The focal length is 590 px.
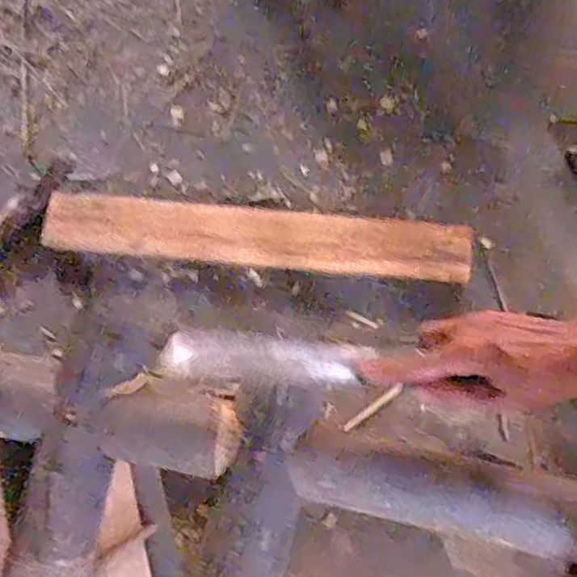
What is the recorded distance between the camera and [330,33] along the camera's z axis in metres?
1.198

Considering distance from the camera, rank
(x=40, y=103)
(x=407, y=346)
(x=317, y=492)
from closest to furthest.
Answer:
1. (x=317, y=492)
2. (x=407, y=346)
3. (x=40, y=103)

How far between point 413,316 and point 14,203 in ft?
2.643

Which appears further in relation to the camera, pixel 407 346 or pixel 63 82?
pixel 63 82

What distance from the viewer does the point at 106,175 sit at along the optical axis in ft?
3.971

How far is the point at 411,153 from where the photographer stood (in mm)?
1174

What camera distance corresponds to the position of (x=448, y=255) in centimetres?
109.4

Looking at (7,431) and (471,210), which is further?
(471,210)

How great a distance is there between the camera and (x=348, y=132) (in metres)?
1.186

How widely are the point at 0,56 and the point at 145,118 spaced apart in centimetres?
35.2

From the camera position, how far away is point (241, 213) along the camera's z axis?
1.135 m

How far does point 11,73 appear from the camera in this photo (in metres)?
1.271

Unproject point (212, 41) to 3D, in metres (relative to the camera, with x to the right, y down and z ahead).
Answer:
(-0.161, -0.524, 1.262)

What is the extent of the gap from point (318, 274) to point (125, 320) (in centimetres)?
38.3

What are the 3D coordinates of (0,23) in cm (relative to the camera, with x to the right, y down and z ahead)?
(-62.6, -57.6, 129.1)

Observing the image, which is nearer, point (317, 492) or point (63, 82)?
point (317, 492)

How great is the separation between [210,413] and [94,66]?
1.018m

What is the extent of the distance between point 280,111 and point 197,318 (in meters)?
0.456

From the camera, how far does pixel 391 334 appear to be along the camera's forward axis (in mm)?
1109

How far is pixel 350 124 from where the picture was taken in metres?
1.187

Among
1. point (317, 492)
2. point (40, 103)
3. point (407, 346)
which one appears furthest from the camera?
point (40, 103)

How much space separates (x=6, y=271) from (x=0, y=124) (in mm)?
326

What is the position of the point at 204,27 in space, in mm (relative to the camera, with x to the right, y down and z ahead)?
(-181, -559, 1274)
